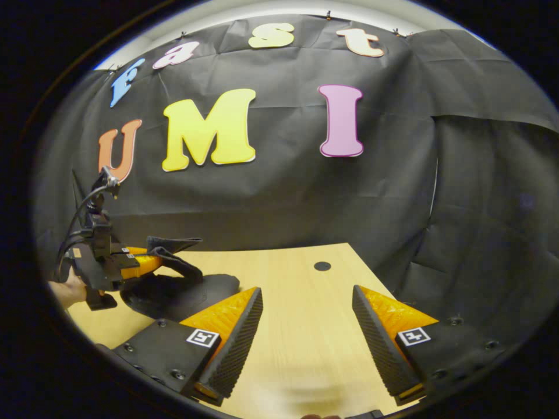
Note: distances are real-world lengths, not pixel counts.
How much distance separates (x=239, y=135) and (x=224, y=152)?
8.1 centimetres

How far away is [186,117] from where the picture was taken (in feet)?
1.798

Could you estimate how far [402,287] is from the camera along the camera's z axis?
0.770 m

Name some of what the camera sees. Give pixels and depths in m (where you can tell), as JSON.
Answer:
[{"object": "pale wooden worktop", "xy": [305, 326], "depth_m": 0.326}, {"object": "dark jeans", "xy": [189, 294]}, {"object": "black cloth wall", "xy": [294, 198], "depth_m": 0.652}]

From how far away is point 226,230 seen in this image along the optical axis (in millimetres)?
675

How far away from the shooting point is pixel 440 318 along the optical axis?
1.692 feet

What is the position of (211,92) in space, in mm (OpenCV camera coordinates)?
(-276, -492, 535)

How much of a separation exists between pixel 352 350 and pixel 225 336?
32.1 cm

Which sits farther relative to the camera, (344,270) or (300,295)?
(344,270)

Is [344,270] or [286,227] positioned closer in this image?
[344,270]

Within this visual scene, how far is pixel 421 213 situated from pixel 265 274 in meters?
0.712

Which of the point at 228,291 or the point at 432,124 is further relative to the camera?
the point at 432,124

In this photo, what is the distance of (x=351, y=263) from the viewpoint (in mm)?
565

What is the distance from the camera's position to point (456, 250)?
533mm

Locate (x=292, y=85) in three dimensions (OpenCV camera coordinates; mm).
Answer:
(26, -514, 541)

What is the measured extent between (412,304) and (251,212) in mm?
976

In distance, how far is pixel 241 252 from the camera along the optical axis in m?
0.695

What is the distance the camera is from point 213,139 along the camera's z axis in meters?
0.572
